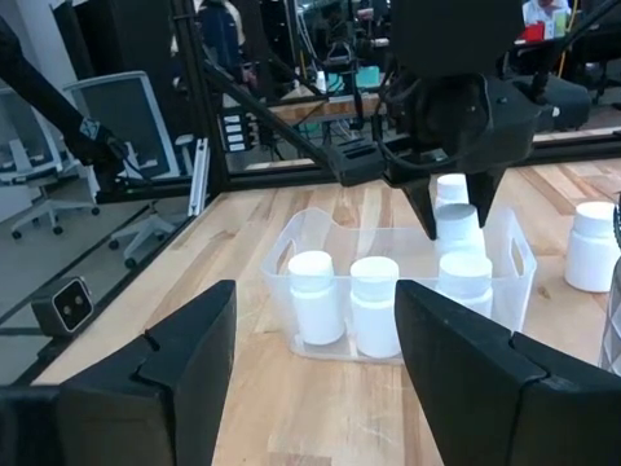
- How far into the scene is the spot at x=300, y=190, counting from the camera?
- 29.2 inches
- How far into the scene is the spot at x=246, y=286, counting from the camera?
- 18.3 inches
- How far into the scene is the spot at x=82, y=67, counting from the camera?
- 99.7 inches
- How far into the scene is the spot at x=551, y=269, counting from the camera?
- 16.6 inches
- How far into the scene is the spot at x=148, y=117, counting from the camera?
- 72.2 inches
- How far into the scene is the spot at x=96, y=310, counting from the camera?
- 17.9 inches
